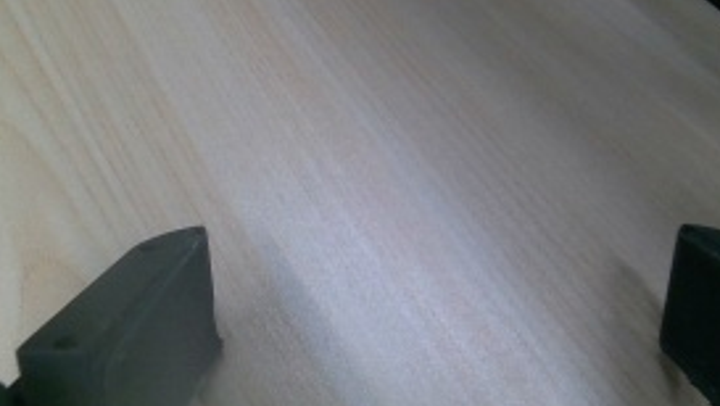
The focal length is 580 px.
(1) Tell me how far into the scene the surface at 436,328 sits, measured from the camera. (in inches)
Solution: 4.0
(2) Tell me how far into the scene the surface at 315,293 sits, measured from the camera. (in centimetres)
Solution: 10.7
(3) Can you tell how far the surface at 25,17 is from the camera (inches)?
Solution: 6.0
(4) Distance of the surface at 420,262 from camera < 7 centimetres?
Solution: no
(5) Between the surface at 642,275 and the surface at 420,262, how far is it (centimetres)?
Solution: 4.2
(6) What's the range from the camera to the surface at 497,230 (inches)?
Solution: 4.4
